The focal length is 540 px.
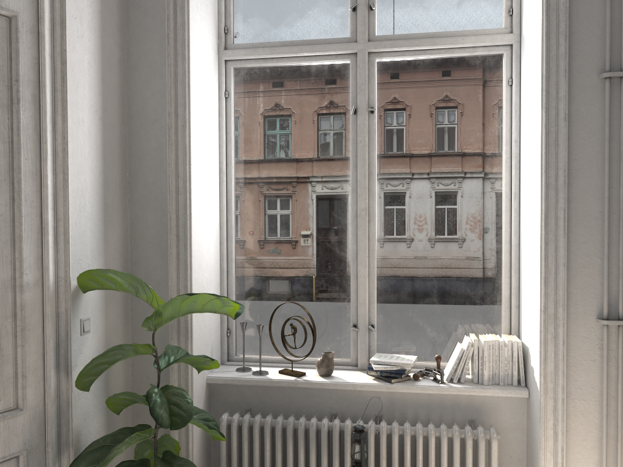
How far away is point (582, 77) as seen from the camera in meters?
2.61

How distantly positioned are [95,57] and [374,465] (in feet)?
8.30

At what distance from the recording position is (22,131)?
221 cm

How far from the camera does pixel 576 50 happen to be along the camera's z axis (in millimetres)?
2608

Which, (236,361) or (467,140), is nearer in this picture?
(467,140)

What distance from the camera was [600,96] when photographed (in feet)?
8.51

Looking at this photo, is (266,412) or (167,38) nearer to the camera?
(167,38)

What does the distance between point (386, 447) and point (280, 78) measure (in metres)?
2.27

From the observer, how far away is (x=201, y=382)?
307 cm

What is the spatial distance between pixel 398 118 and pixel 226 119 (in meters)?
1.06

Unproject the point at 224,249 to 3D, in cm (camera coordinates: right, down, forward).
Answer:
(-54, 10, 339)

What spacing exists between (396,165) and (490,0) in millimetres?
1076

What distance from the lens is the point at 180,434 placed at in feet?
9.69

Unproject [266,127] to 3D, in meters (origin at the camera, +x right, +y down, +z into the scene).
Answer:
(-0.28, -0.66, 3.38)

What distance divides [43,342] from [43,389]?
0.65ft

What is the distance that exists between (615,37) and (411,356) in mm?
1933

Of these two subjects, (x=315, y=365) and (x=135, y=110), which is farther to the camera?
(x=315, y=365)

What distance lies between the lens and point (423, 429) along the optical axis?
289 cm

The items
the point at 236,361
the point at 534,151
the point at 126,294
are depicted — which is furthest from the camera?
the point at 236,361

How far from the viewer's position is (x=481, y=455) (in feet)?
9.17

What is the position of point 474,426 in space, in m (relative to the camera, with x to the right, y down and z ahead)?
(0.89, 1.06, 2.98)

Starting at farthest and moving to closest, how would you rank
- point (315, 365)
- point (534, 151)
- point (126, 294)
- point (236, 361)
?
1. point (236, 361)
2. point (315, 365)
3. point (126, 294)
4. point (534, 151)

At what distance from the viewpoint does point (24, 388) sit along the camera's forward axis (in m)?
2.22
